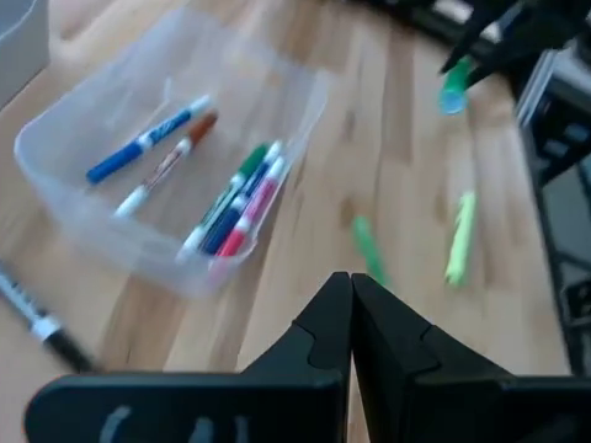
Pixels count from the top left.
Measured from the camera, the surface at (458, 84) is 12.3 inches away.
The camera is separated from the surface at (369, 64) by 20.7 inches.
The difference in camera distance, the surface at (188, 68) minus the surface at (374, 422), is 12.8 inches.
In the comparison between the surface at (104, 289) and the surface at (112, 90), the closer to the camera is the surface at (104, 289).
